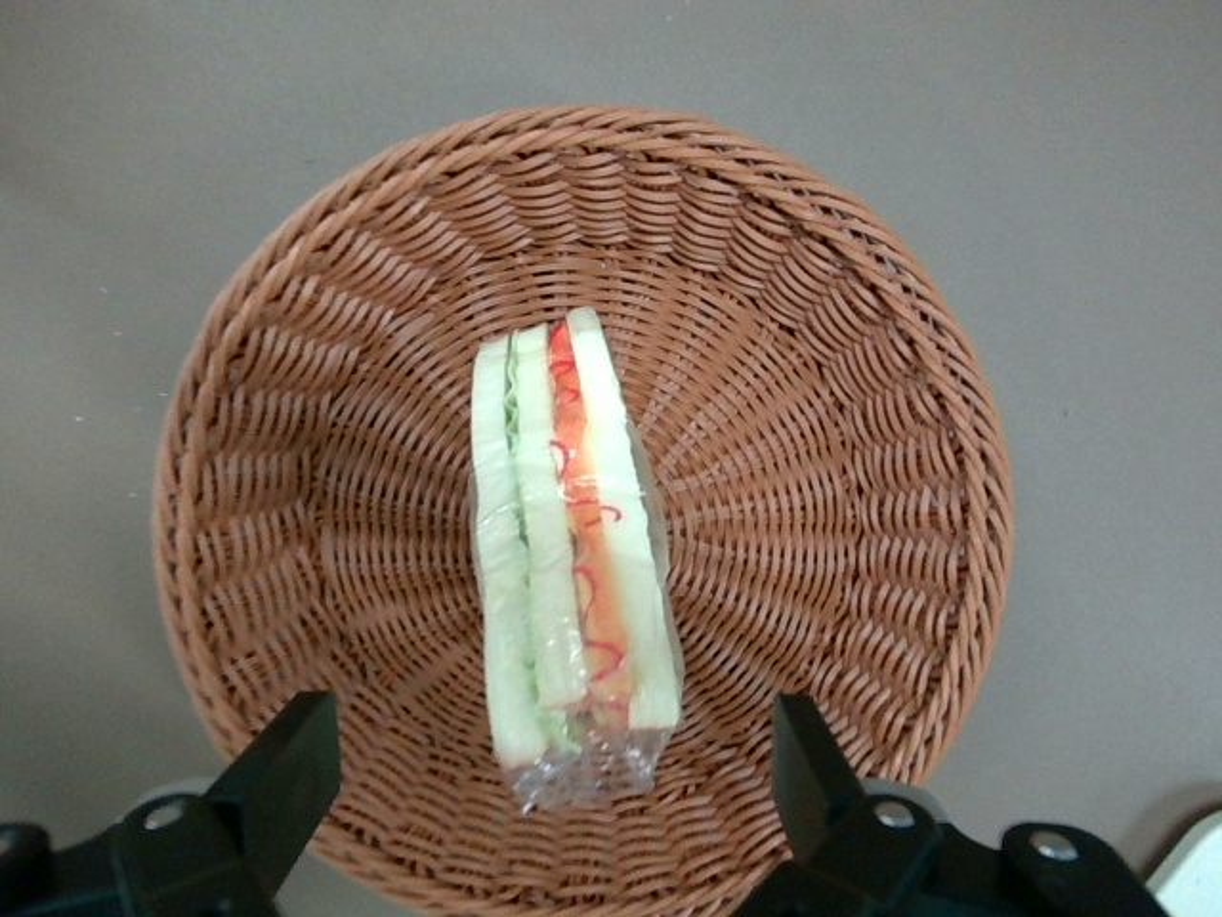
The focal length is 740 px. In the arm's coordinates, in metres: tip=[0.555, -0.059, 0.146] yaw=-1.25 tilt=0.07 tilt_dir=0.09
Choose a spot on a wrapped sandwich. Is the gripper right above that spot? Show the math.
Wrapped sandwich: pixel (571, 566)
Going straight down, the gripper lands at: (565, 669)
Offset right in the image ~ 0.001 m
Offset up in the image ~ 0.023 m
Image right, in the arm's axes = (cos(yaw), sin(yaw)) = (cos(-1.25), sin(-1.25)) = (0.315, -0.949)
Image up, in the arm's axes = (-sin(yaw), cos(yaw)) = (0.949, 0.315)
Move = offset right * image right + offset up * image up = 0.001 * (0.315, -0.949) + 0.023 * (0.949, 0.315) = (0.022, 0.006) m
Target = tip + move = (0.555, -0.059) + (0.022, 0.006) = (0.577, -0.053) m
Length of the move = sqrt(0.022**2 + 0.006**2) = 0.023 m
Lined up (within 0.02 m)? 0.023 >= 0.02, so no
